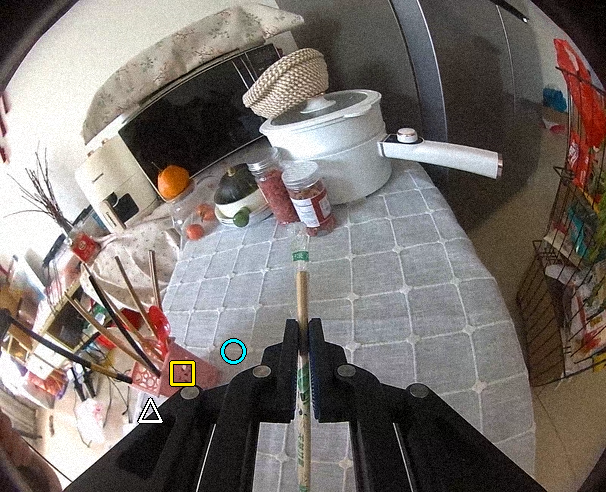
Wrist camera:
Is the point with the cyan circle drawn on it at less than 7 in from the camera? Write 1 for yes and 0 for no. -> 0
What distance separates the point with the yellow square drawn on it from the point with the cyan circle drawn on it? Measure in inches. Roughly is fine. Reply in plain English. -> Estimated: 4 in.
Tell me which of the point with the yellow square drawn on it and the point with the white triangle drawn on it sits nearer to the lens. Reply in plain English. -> The point with the yellow square drawn on it.
